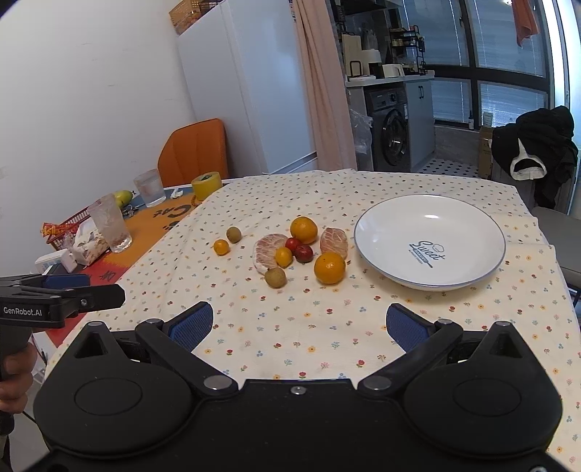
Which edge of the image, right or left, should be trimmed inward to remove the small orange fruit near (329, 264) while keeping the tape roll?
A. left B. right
B
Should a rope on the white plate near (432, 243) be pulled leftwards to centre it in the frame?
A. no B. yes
B
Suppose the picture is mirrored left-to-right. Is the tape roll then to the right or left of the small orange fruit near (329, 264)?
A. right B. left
A
